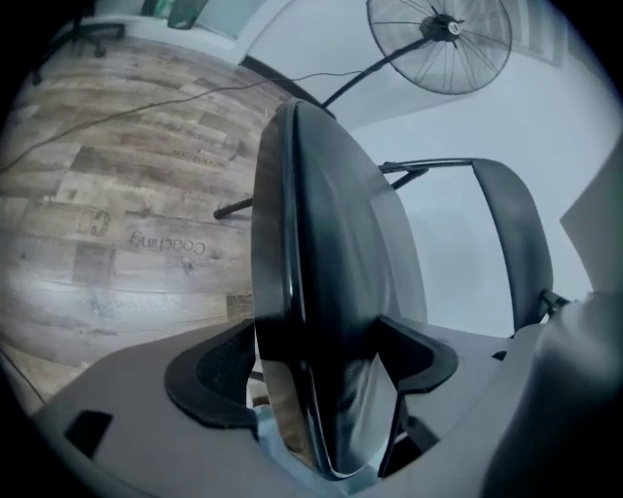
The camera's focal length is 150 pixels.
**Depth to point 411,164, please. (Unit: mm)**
268 mm

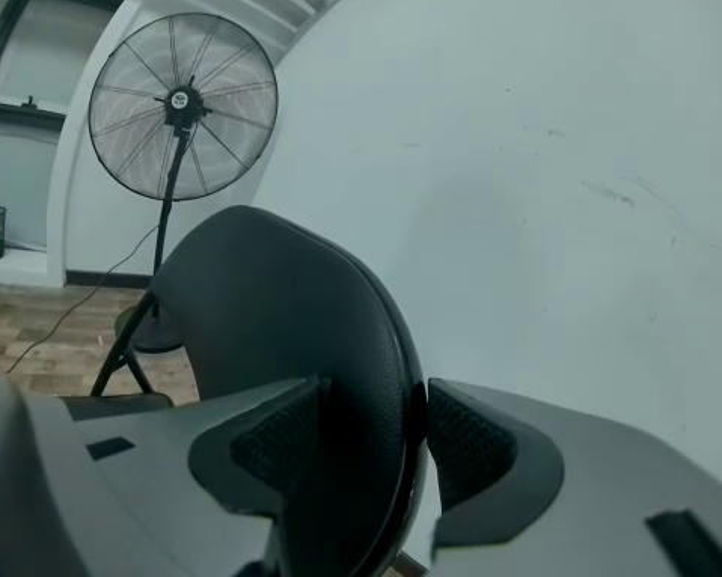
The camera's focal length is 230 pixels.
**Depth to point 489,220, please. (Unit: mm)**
333 mm

